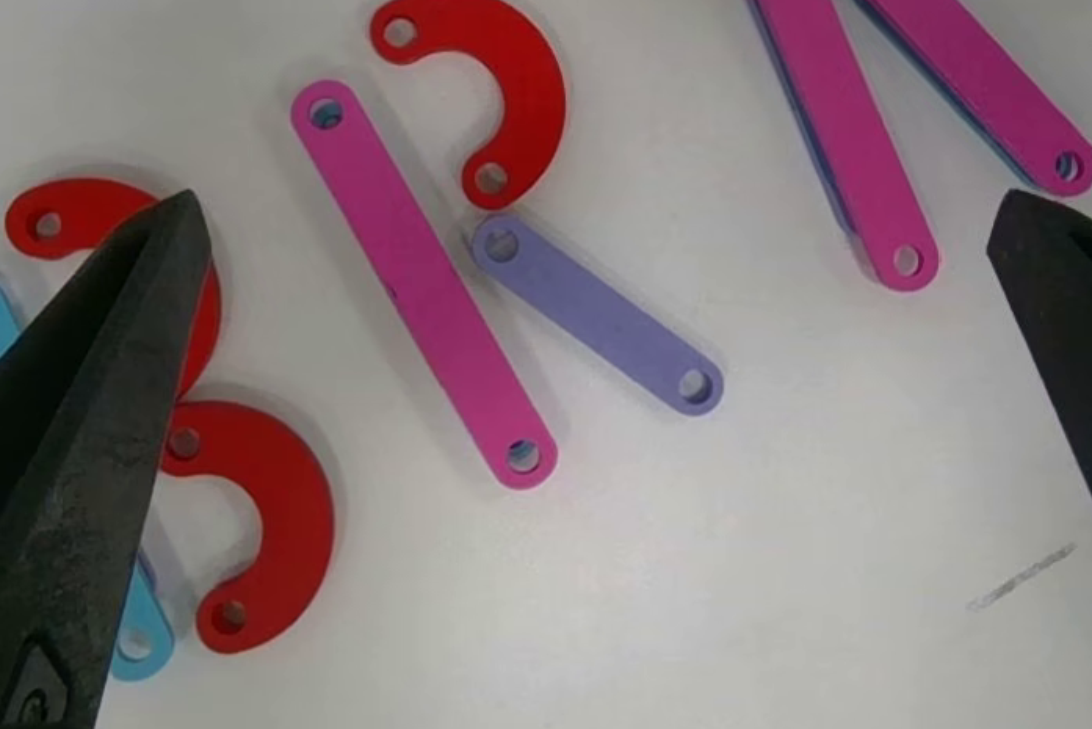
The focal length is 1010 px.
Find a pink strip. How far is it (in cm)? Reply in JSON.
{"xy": [332, 127], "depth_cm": 29.3}
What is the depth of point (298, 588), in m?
0.286
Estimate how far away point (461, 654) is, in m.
0.296
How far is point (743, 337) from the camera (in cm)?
30.7
